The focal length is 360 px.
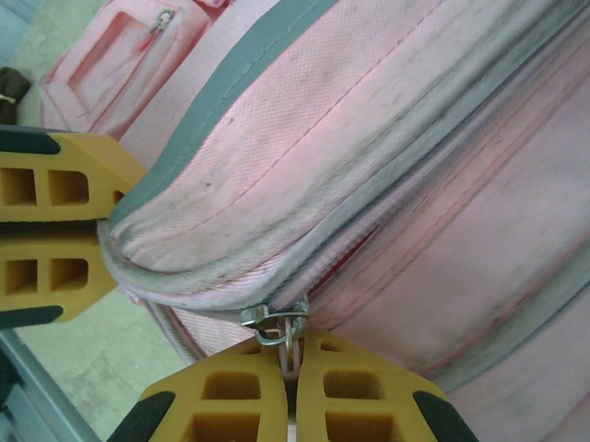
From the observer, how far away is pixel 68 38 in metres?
0.469

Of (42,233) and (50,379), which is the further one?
(50,379)

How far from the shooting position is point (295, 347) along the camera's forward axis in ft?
0.261

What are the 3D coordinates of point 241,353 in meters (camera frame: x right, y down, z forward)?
(-0.012, 0.029, 0.079)

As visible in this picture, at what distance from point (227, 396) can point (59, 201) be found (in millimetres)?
66

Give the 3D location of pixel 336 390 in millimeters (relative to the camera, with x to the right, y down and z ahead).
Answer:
(8, 35, 73)

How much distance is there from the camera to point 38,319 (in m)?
0.095

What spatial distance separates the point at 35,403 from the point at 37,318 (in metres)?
0.324

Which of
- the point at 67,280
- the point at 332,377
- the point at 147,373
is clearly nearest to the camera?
the point at 332,377

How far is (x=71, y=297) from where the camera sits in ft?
0.324

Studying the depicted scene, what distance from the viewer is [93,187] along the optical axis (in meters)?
0.095

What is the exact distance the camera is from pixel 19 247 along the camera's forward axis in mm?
89

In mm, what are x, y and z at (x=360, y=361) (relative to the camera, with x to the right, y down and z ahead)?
(13, 30, 75)

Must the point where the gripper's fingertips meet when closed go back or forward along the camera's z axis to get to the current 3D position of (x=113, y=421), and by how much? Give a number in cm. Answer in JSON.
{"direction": "forward", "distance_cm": 19.3}

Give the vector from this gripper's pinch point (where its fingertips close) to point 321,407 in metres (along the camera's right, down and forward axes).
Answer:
(0.003, -0.005, -0.034)

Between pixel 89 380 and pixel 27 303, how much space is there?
263 mm

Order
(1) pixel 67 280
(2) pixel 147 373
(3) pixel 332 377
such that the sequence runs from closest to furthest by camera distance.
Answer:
(3) pixel 332 377 → (1) pixel 67 280 → (2) pixel 147 373

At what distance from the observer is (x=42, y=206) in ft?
0.293

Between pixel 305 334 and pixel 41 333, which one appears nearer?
pixel 305 334

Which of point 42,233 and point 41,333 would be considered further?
point 41,333

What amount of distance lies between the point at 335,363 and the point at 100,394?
0.305 m

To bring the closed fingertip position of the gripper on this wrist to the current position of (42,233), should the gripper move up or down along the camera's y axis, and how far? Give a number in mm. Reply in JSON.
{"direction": "up", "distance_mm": 32}

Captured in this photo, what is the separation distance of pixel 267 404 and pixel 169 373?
24.7 cm

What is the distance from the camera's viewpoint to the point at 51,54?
47.9cm

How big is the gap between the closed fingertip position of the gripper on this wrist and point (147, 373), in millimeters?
236

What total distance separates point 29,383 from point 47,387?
2.6 cm

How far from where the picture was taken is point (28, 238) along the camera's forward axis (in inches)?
3.60
